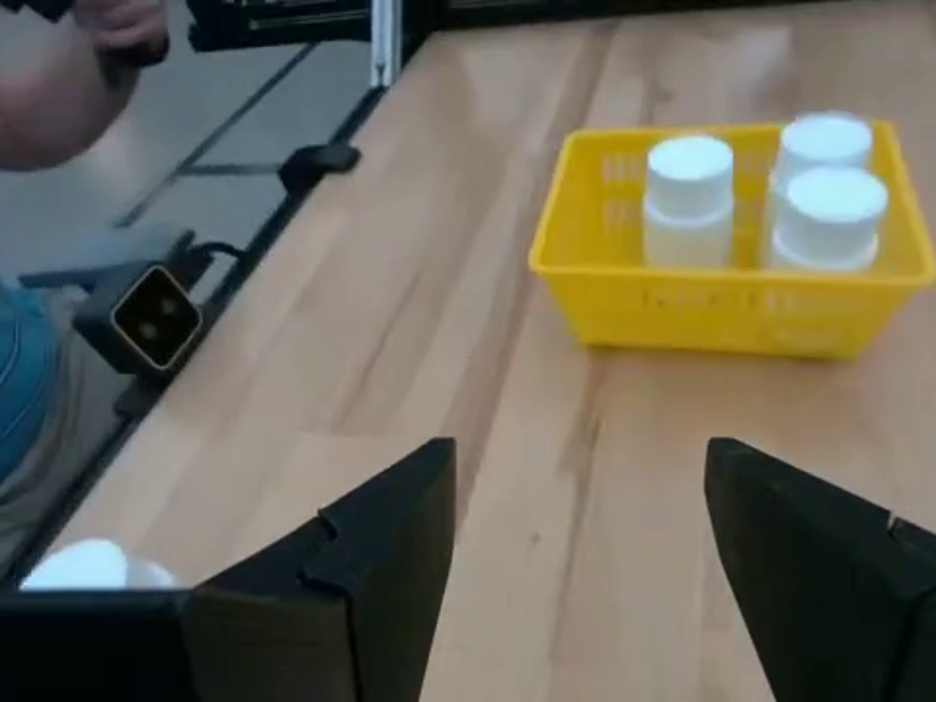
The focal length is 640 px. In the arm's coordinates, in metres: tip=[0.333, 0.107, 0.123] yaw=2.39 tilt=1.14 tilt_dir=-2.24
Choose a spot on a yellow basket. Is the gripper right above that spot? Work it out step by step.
Yellow basket: at (741, 309)
Spot straight below the gripper: (630, 698)
Error right in the image ≈ 0.064 m
Error up in the image ≈ 0.132 m
Image right, in the arm's axes = (cos(yaw), sin(yaw)) = (cos(2.39), sin(2.39)) = (-0.731, 0.683)
Image up, in the arm's axes = (-sin(yaw), cos(yaw)) = (-0.683, -0.731)
Move = error right * image right + error up * image up = 0.064 * (-0.731, 0.683) + 0.132 * (-0.683, -0.731) = (-0.137, -0.053) m
Goal = tip + move = (0.333, 0.107) + (-0.137, -0.053) = (0.196, 0.054) m
Distance to move = sqrt((-0.137)^2 + (-0.053)^2) = 0.147 m
Lined up (within 0.02 m)? 0.147 >= 0.02, so no
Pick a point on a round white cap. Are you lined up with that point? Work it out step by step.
Round white cap: at (691, 158)
Spot straight below the gripper: (630, 698)
Error right in the image ≈ 0.054 m
Error up in the image ≈ 0.187 m
Image right, in the arm's axes = (cos(yaw), sin(yaw)) = (cos(2.39), sin(2.39)) = (-0.731, 0.683)
Image up, in the arm's axes = (-sin(yaw), cos(yaw)) = (-0.683, -0.731)
Move = error right * image right + error up * image up = 0.054 * (-0.731, 0.683) + 0.187 * (-0.683, -0.731) = (-0.167, -0.100) m
Goal = tip + move = (0.333, 0.107) + (-0.167, -0.100) = (0.166, 0.007) m
Distance to move = sqrt((-0.167)^2 + (-0.100)^2) = 0.195 m
Lined up (within 0.02 m)? 0.195 >= 0.02, so no
